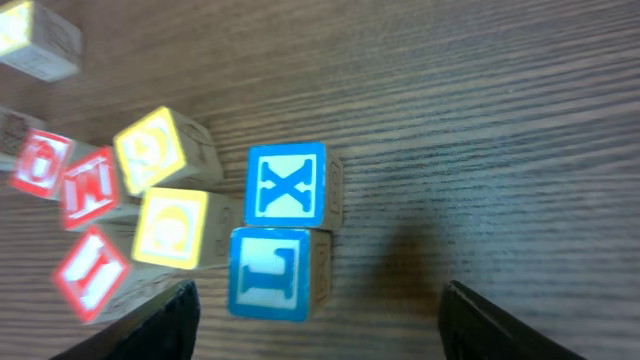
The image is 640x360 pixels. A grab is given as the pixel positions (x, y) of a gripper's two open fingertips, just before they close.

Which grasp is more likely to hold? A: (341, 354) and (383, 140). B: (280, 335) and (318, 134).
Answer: B

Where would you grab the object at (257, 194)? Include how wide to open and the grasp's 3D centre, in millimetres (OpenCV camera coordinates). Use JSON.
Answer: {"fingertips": [[261, 144], [343, 337]], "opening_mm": 87, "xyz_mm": [-8, 22, 134]}

